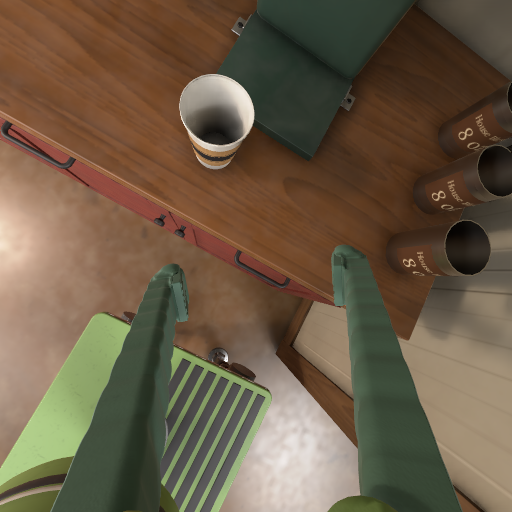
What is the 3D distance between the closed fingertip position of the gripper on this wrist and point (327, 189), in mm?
296

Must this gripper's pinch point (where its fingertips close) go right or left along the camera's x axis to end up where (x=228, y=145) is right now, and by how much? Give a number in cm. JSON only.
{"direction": "left", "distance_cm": 3.6}

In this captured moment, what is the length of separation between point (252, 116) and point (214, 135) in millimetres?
116

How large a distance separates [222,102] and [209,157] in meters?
0.076

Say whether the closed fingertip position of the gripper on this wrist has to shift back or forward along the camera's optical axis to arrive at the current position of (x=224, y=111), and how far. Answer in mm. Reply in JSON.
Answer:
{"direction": "forward", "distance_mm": 145}

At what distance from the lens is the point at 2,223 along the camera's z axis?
1.142 metres

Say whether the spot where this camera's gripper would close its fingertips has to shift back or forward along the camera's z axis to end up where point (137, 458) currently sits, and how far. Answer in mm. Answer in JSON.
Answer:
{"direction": "back", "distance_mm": 163}

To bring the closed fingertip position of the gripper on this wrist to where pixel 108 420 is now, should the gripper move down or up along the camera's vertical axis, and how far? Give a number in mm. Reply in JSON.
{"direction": "down", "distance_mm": 33}

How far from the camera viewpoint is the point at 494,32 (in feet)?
1.667

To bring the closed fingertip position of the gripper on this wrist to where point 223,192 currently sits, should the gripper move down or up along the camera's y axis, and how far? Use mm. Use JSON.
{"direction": "up", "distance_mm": 121}

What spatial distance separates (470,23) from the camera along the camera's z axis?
0.513 meters

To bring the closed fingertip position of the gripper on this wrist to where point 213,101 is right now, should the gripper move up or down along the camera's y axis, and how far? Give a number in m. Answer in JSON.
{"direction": "up", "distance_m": 0.229}

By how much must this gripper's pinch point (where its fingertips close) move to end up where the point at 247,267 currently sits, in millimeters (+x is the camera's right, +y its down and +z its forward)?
(-20, 6, 310)

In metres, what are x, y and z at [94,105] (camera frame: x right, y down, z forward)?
(-0.243, -0.227, 0.398)

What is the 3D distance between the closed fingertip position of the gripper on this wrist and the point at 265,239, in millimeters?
210

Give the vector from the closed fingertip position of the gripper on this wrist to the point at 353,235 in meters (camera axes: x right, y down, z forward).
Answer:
(0.171, -0.055, 0.237)

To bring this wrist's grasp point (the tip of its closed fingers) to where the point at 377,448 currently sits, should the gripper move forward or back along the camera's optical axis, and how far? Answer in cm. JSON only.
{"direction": "back", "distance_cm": 17.0}

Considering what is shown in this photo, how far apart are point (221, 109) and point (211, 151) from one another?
0.081m

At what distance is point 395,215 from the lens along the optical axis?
48.9 centimetres

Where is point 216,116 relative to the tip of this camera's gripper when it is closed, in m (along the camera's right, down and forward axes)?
(-0.061, -0.224, 0.157)
